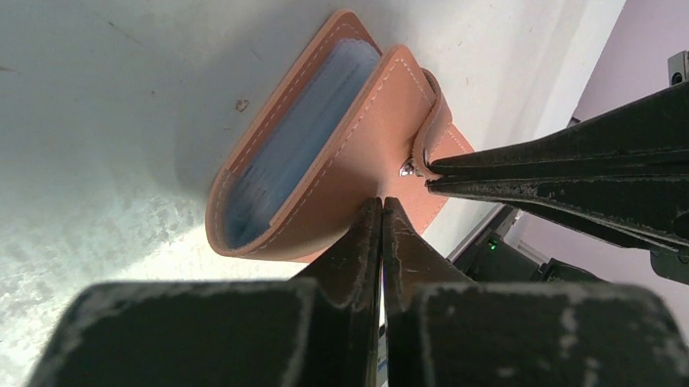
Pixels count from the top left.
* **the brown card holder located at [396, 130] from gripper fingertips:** 3.3 centimeters
